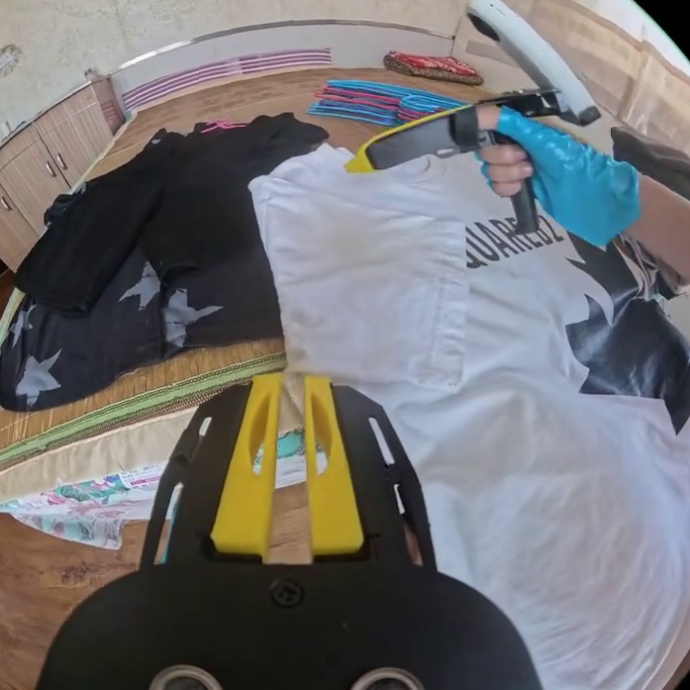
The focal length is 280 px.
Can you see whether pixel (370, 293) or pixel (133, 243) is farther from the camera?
Pixel (133, 243)

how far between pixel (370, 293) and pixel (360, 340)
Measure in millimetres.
Around 48 mm

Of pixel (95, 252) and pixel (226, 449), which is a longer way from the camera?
Pixel (95, 252)

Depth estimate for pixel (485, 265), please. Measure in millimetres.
Around 279 mm

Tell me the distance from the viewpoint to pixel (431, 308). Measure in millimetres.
Around 239 mm

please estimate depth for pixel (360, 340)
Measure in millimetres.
Around 219 mm

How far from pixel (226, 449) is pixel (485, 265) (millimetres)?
Around 300 mm

